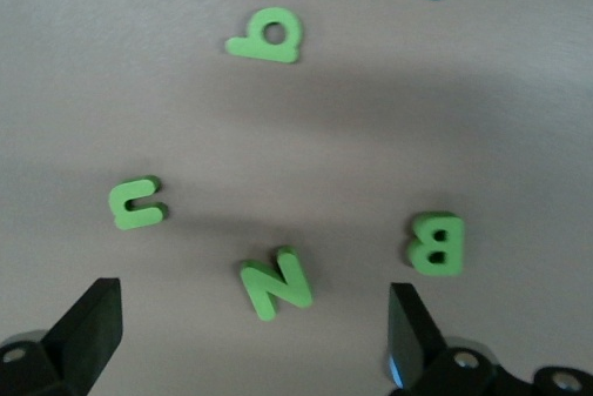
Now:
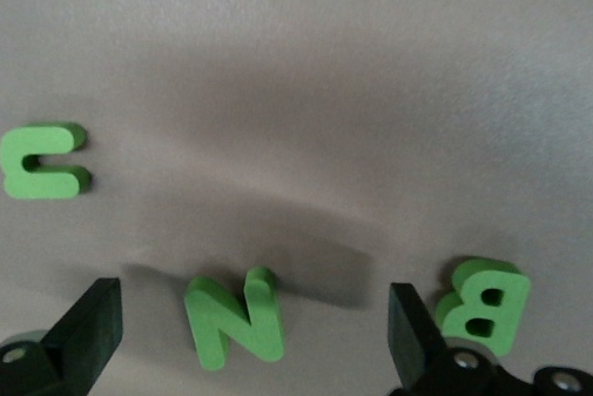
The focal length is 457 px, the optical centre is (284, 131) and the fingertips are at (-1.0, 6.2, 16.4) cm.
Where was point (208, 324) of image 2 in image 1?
[259, 289]
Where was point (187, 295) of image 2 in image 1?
[242, 272]
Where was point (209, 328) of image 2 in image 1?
[260, 291]
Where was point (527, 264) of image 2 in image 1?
[459, 210]
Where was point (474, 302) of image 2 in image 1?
[430, 241]
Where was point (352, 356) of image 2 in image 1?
[360, 294]
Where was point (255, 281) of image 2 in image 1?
[284, 255]
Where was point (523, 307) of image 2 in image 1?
[463, 239]
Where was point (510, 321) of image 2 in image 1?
[456, 250]
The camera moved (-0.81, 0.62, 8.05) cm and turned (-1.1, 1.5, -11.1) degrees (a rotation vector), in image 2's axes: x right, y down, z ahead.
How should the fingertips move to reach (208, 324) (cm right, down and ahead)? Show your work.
Match in image 1: (259, 289)
Lens distortion: small
With the camera's turn undone = (259, 289) rotated by (1.1, -1.5, 11.1) degrees = (218, 271)
Shift in y = 271 − 324 = -53 px
Pixels from centre = 271 − 131 = 140 px
Depth = (focal length × move down − pixels from centre × move ahead) ÷ shift = (457 × 0.62 − 140 × 8.05) ÷ (-53) = (283.34 − 1127) ÷ (-53) = -843.66 ÷ (-53) = 15.9 cm
Right of the camera = (x − centre x) × depth ÷ focal length = (208 − 284) × 15.9 ÷ 457 = -2.6 cm
Down from the camera = (y − centre y) × depth ÷ focal length = (324 − 131) × 15.9 ÷ 457 = 6.7 cm
Offset = (right, down, depth) − fingertips = (-2.6, 6.7, 15.9) − (-1.0, 6.2, 16.4) = (-1.6, 0.5, -0.5) cm
If I closed now, would that point be between the fingertips? yes
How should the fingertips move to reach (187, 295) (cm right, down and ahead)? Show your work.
Match in image 1: (242, 272)
Lens distortion: small
With the camera's turn undone = (242, 272) rotated by (1.1, -1.5, 11.1) degrees = (205, 251)
Shift in y = 251 − 295 = -44 px
Pixels from centre = 251 − 131 = 120 px
Depth = (focal length × move down − pixels from centre × move ahead) ÷ shift = (457 × 0.62 − 120 × 8.05) ÷ (-44) = (283.34 − 966) ÷ (-44) = -682.66 ÷ (-44) = 15.5 cm
Right of the camera = (x − centre x) × depth ÷ focal length = (187 − 284) × 15.5 ÷ 457 = -3.3 cm
Down from the camera = (y − centre y) × depth ÷ focal length = (295 − 131) × 15.5 ÷ 457 = 5.6 cm
Offset = (right, down, depth) − fingertips = (-3.3, 5.6, 15.5) − (-1.0, 6.2, 16.4) = (-2.3, -0.6, -0.9) cm
If I closed now, would that point be between the fingertips? maybe
